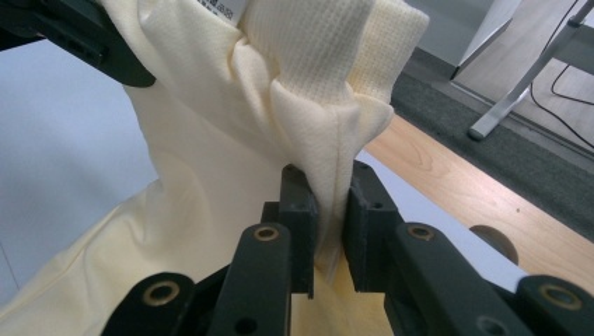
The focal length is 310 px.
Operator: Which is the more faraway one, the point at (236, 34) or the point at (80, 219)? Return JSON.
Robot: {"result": "point at (80, 219)"}
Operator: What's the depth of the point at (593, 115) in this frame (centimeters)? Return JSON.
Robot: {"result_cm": 143.4}
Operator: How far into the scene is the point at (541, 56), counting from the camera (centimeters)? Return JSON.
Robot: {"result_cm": 127.2}
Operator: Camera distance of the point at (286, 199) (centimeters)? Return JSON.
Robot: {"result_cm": 8.1}
